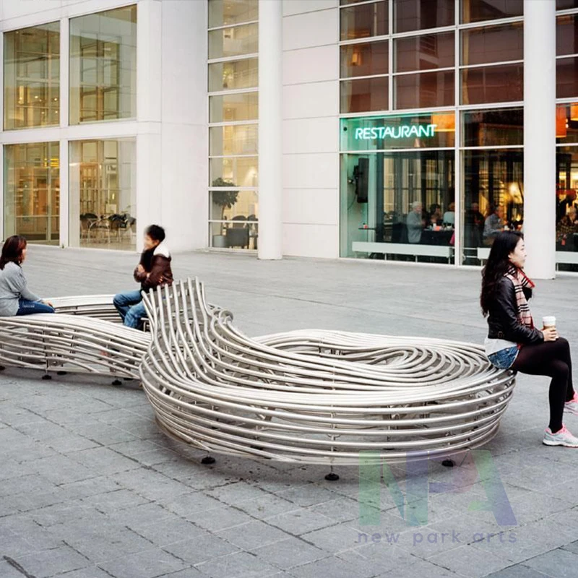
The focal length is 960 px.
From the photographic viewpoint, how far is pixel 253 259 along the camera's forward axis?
24.4 meters

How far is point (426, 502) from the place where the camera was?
5328 mm

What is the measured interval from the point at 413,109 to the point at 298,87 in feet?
11.8

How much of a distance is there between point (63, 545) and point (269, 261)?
19.0 m

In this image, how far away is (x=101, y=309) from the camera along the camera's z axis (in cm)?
1085

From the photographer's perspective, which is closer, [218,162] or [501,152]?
[501,152]

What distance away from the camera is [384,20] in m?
22.8

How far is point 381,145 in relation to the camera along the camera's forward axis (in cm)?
2298

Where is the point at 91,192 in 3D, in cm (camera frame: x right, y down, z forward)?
(-569, -278, 2777)

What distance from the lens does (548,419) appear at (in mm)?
7324

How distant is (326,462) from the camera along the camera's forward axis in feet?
18.7

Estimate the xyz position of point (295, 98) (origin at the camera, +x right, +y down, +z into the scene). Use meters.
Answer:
(0.16, -4.86, 24.61)

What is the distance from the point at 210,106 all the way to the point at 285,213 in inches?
172

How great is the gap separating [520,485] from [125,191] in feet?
73.3

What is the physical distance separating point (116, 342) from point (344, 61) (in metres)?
16.5

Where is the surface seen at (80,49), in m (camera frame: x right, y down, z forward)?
(-6.00, -6.89, 27.75)

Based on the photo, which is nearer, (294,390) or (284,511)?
(284,511)

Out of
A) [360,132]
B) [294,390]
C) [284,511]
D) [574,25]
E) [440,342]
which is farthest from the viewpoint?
[360,132]

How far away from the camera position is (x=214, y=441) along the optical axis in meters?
5.95

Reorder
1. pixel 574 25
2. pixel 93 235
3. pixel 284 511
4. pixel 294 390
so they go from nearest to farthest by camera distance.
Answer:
pixel 284 511 → pixel 294 390 → pixel 574 25 → pixel 93 235

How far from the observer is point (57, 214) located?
29328 mm

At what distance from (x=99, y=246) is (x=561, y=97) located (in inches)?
543

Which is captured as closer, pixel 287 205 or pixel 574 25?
pixel 574 25
